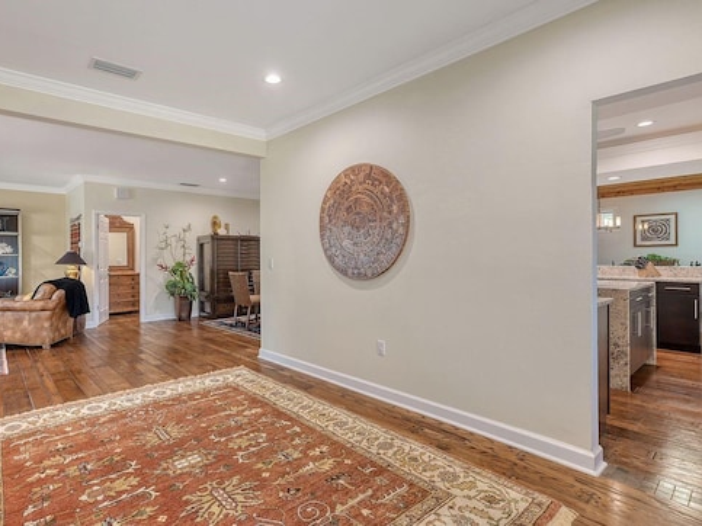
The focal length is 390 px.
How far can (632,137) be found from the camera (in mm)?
5335

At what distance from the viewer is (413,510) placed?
185 centimetres

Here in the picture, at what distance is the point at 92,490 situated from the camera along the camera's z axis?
6.06 feet

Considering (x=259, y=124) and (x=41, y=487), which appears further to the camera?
(x=259, y=124)

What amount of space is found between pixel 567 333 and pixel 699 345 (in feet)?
13.1

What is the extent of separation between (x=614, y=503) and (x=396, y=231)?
2.01m

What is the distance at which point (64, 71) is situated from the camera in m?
2.79

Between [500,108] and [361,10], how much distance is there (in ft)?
3.47

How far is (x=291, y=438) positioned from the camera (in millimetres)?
2521

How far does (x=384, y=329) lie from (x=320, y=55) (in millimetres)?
2152

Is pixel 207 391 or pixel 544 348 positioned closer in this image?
pixel 544 348

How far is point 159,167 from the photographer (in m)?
5.86

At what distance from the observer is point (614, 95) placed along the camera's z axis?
2.22m

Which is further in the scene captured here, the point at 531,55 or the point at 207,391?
the point at 207,391

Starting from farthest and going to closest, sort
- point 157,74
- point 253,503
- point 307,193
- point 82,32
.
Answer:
point 307,193 > point 157,74 > point 82,32 > point 253,503

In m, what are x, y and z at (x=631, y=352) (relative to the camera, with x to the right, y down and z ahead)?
(2.50, 0.81, 3.86)

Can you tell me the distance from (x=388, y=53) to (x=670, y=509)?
119 inches

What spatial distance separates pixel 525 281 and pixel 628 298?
5.93ft

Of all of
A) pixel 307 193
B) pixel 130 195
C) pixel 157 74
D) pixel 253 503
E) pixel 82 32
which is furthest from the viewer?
pixel 130 195

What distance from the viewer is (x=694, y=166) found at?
5770mm

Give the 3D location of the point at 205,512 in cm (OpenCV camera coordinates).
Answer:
(-67, 115, 175)

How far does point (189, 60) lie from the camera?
2.77 meters

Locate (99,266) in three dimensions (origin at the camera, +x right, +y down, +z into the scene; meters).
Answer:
(-4.46, 0.06, 6.52)
